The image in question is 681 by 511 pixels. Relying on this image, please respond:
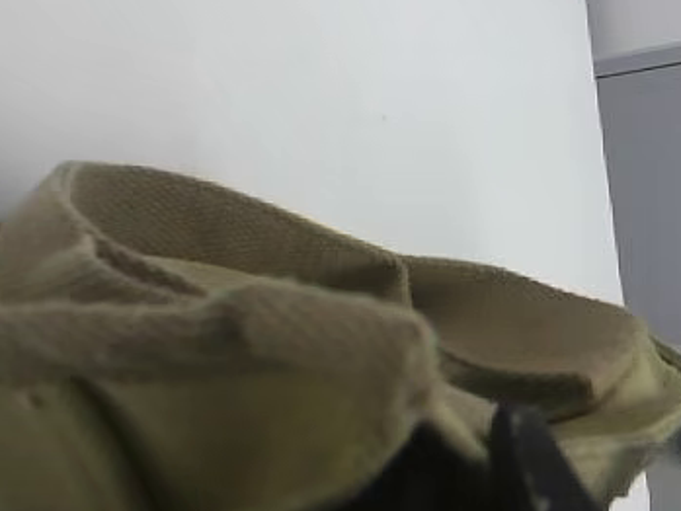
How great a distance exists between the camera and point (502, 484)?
97 millimetres

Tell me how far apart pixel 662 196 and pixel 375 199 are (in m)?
0.776

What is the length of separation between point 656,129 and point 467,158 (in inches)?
25.49

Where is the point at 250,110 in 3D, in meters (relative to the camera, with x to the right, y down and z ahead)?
(-0.036, -0.059, 0.396)

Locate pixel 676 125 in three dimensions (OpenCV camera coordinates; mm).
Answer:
(399, -154, 1106)

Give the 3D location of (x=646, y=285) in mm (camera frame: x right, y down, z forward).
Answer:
(393, 40, 1202)

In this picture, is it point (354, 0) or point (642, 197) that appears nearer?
point (354, 0)

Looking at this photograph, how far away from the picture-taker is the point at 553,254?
25.85 inches

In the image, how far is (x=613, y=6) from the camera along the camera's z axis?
83.0cm

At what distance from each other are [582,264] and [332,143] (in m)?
0.321

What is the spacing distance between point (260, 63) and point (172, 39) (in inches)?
1.98

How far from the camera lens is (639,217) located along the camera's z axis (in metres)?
1.170

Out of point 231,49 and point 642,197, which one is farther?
point 642,197

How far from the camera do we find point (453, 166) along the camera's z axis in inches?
21.33

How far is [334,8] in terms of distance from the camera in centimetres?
45.4

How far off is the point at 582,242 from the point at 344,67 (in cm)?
31.6

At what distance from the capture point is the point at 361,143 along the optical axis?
0.465m

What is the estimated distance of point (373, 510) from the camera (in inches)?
3.61

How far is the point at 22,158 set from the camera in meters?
0.305

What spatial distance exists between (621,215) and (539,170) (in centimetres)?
57.7
